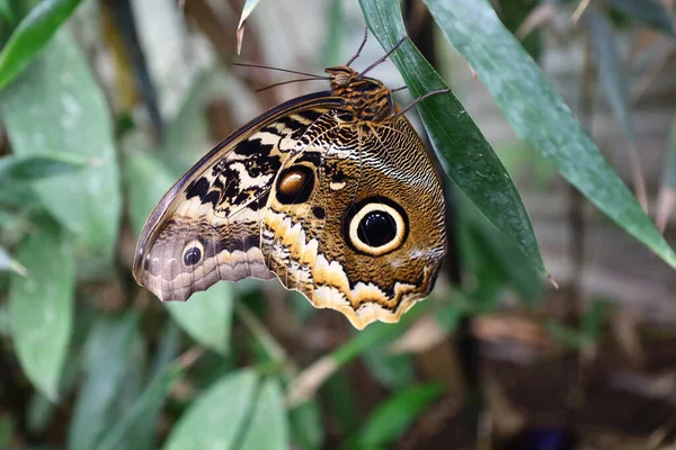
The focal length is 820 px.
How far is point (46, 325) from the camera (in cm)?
31.1
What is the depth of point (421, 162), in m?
0.247
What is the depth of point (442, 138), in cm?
20.0
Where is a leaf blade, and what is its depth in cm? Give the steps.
Location: (43, 306)
Edges: (41, 389), (47, 221)
Size in pixels = √((47 - 41)² + (389 - 221)²) = 168 px
Actual size ≈ 6.5 cm
Distance from the camera = focal length × actual size / size in pixels = 820 × 6.5 / 168 = 31.7 cm
